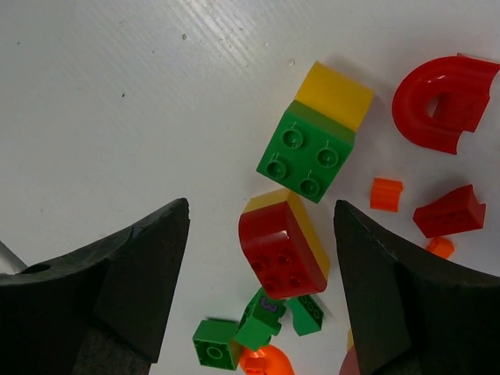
Euclidean distance to the green block seen at (306, 152) from fingertips (cm): 3
side shift to align with the green studded plastic brick seen at (306, 313) (cm; count left as positive): -3
